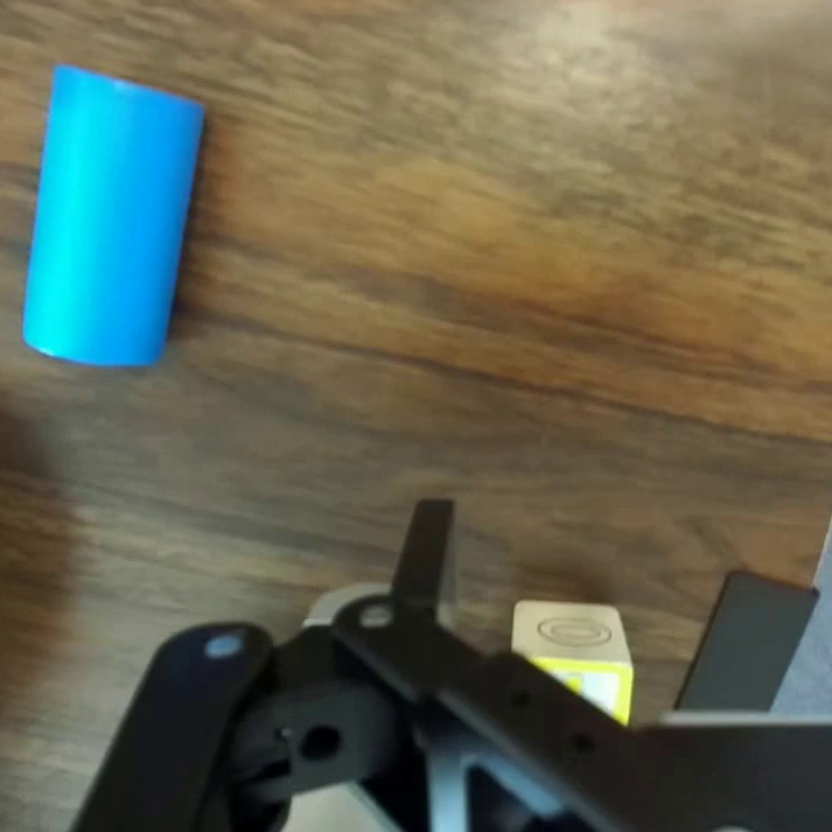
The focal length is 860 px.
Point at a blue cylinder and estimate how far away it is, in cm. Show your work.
Location: (123, 127)
Opposite edges: (88, 364), (130, 83)
Size in the image = √((130 − 88)² + (364 − 83)²) = 284 px
True size ≈ 6.0 cm
Depth = focal length × true size / size in the image = 860 × 6.0 / 284 = 18.2 cm
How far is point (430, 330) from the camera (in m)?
0.218
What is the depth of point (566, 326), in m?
0.219
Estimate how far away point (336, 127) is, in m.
0.205
